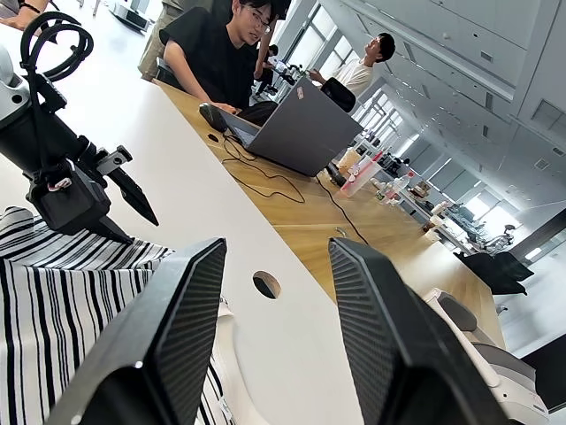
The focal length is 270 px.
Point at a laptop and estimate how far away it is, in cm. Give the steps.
Position in the image: (309, 128)
Endpoints: (260, 156), (319, 89)
Apparent span = sqrt((319 - 260)**2 + (156 - 89)**2) = 89 px
Actual span ~ 22.6 cm
Depth = focal length * actual span / apparent span = 270 * 22.6 / 89 = 68.6 cm
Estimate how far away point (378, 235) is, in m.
0.919
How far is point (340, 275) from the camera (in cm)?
8.7
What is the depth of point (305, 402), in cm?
27.9
